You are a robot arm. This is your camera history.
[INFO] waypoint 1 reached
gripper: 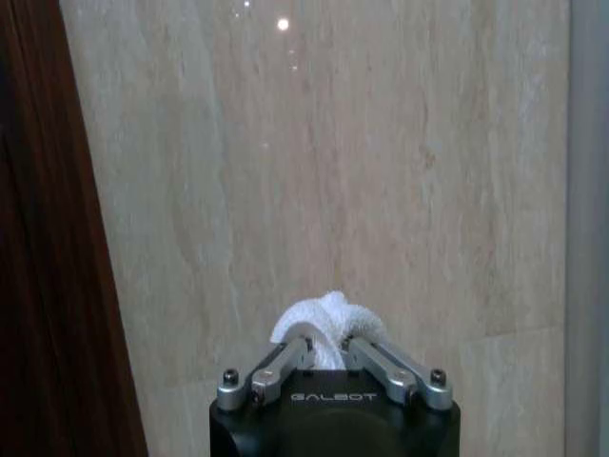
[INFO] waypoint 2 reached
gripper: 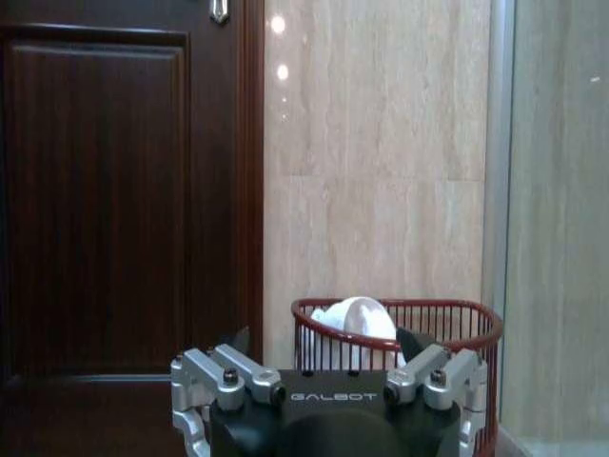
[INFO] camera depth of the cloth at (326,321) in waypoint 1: 17.6 cm
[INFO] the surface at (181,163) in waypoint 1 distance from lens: 32.6 cm
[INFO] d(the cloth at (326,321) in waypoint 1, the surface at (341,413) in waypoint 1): 6.0 cm
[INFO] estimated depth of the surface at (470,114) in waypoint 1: 31.4 cm
